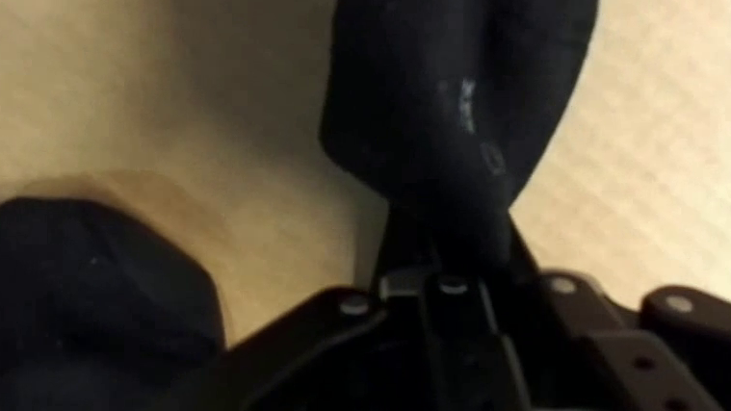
Query: Point (x=27, y=285) is less than 9 cm from camera, true? Write 1 for yes and 0 for no.
Result: 0
Query: Compute the norm of the vector from point (x=550, y=215) to point (x=625, y=98). Answer in a sentence.
Result: The vector from point (x=550, y=215) to point (x=625, y=98) has a length of 3.4 cm.
Query: I'm trying to tell which is farther from the camera, point (x=455, y=390) or point (x=625, y=98). Answer in a sentence.
Result: Comparing how far point (x=455, y=390) and point (x=625, y=98) are from the camera, the farther is point (x=625, y=98).
Query: I need to know which of point (x=480, y=388) and point (x=550, y=215) is farther from the camera. Answer in a sentence.
Result: Checking point (x=480, y=388) against point (x=550, y=215), the farther from the camera turns out to be point (x=550, y=215).
Query: Quick one: point (x=607, y=326) nearer the lens than point (x=379, y=218)? Write 1 for yes and 0 for no.
Result: 1
